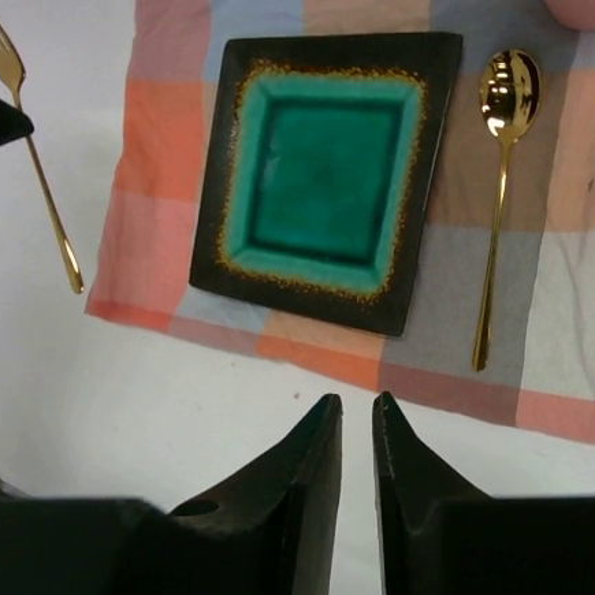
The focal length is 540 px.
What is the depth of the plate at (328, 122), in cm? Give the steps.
Real size ≈ 20.8 cm
Opposite edges: (289, 311), (346, 35)
Size in the image = √((346 - 289)² + (311 - 35)²) = 282 px
Distance from the camera = focal length · real size / size in the image = 540 · 20.8 / 282 = 39.8 cm
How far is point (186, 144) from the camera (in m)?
0.47
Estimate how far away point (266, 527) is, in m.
0.06
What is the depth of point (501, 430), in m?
0.36
